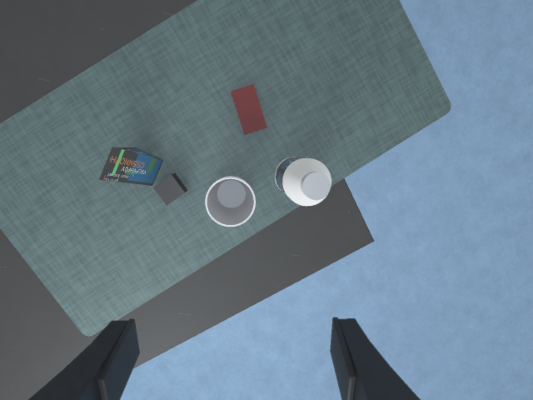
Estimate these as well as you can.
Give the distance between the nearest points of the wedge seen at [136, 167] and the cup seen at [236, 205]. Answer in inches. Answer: 3.3
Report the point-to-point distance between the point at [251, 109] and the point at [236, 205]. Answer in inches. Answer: 5.5
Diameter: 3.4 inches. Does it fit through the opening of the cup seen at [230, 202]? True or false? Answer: False
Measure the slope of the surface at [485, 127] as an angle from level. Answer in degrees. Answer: 0
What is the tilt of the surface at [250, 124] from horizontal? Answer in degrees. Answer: 0
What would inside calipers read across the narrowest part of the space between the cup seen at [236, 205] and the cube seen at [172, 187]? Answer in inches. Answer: 1.4
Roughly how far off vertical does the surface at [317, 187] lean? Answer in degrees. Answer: 90
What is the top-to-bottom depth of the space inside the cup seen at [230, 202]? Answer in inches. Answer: 3.3
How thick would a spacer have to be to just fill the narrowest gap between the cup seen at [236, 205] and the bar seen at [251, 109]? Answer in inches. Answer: 2.4
